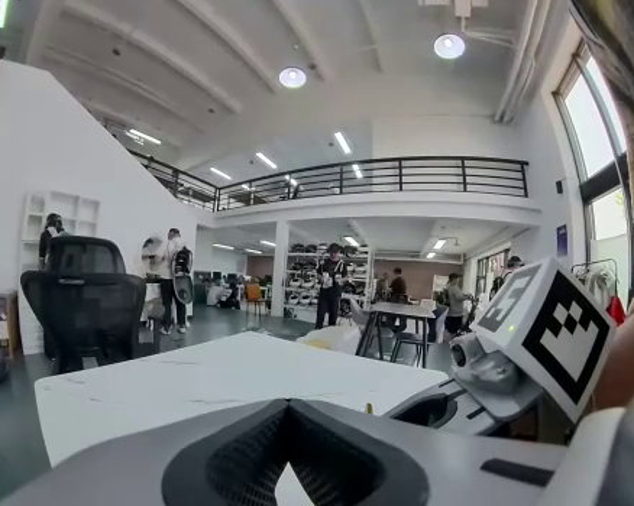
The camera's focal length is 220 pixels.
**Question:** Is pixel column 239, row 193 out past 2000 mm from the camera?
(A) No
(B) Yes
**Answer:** B

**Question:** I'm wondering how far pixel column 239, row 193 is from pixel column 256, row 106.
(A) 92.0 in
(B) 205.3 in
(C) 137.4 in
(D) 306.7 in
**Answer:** A

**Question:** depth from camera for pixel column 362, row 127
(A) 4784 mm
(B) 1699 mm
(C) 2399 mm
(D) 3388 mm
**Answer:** A

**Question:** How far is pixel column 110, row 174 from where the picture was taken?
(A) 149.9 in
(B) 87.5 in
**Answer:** B

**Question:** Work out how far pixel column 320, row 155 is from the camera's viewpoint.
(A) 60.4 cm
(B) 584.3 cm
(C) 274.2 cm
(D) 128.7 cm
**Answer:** B

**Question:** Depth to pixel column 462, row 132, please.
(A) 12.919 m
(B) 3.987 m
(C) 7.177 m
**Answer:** B

